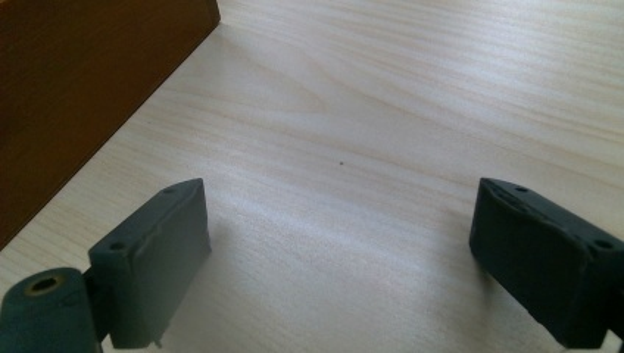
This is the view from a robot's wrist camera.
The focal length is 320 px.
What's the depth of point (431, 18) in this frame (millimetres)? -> It's 188 millimetres away.
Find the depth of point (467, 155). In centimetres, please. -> Somewhere near 14.3 centimetres.
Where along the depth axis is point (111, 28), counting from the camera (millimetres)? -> It's roughly 146 millimetres from the lens.
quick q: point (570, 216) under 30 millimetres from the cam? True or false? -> False
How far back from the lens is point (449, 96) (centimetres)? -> The depth is 16.0 centimetres.
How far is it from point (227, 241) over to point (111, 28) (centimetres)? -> I get 11.3 centimetres.
